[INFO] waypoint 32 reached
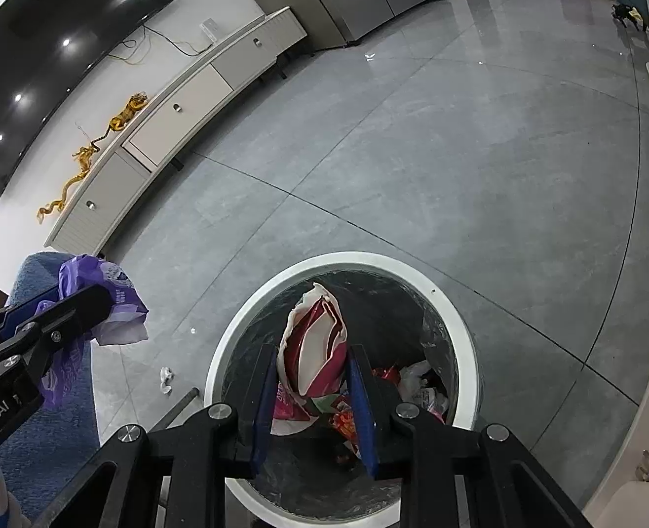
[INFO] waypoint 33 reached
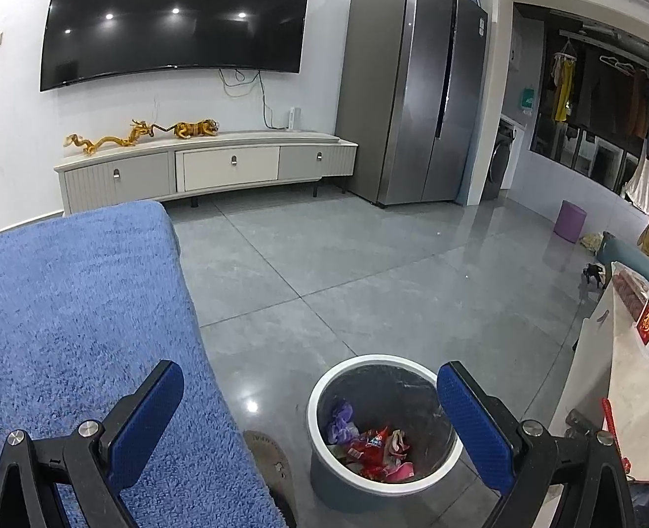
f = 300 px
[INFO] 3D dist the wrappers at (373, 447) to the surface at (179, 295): 426 mm
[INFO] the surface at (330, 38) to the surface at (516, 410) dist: 2336 mm
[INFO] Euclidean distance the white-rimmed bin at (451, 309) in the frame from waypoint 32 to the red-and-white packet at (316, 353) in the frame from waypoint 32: 136 mm
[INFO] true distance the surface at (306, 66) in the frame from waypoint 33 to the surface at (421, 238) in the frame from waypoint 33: 1373 mm
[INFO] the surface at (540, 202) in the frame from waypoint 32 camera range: 475 mm
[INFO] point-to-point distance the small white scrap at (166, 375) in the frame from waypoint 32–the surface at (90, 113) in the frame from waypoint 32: 1472 mm
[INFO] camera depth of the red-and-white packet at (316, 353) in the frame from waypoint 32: 110 mm
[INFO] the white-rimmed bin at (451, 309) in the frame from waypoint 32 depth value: 206 mm
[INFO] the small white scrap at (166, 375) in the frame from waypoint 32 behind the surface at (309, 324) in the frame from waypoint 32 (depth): 582 mm
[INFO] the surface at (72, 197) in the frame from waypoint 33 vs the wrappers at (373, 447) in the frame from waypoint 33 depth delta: 601 mm
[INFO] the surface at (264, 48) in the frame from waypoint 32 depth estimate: 1332 mm
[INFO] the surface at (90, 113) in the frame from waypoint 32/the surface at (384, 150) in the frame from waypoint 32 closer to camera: the surface at (384, 150) in the frame from waypoint 32
